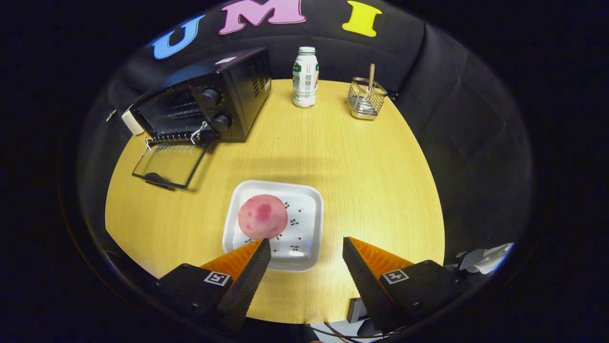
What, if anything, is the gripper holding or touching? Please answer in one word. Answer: Nothing
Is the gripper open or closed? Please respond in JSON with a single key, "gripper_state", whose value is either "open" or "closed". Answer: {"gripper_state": "open"}
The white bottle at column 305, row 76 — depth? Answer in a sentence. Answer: Seen from the camera, the white bottle at column 305, row 76 lies at a depth of 29.4 cm.
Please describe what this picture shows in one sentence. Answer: A robotic gripper is positioned above a light wooden table that holds a round pink object on a white square dish, a black toaster oven with its door open, a white bottle, and a small metallic basket-like container.
